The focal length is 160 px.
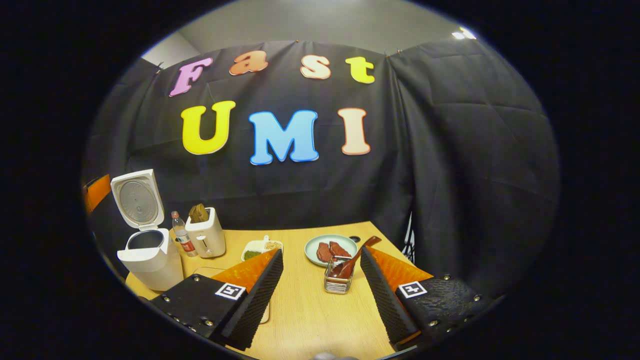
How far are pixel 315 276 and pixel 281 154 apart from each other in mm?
618

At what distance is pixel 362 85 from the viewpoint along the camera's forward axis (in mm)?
818

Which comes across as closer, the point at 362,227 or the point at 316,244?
the point at 316,244

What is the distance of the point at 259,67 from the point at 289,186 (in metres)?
0.818

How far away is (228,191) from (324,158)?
1.738 feet

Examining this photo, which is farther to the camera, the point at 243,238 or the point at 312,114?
the point at 312,114

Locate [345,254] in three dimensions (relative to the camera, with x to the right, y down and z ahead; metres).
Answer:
(0.084, 0.284, 0.511)

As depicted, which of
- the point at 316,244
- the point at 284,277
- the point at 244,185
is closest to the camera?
the point at 284,277

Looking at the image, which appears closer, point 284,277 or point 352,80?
point 284,277

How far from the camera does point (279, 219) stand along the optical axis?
80.0cm

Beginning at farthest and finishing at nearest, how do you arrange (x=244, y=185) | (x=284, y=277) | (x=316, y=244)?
1. (x=244, y=185)
2. (x=316, y=244)
3. (x=284, y=277)

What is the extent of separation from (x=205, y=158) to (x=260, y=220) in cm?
47.0

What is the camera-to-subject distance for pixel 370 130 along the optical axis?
86.1 cm

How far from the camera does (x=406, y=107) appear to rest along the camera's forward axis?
83.0 cm

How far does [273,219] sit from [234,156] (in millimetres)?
415

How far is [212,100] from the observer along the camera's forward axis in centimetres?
60.0

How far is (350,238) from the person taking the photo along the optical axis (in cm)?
64.5

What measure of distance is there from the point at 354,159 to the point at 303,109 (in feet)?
1.353

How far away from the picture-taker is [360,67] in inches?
31.79

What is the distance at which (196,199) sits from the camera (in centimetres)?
66.1

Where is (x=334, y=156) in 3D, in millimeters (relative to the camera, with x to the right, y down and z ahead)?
(68, -158, 827)

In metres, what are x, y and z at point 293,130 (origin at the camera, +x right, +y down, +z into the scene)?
(-0.137, -0.301, 0.757)

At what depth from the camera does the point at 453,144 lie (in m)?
0.602
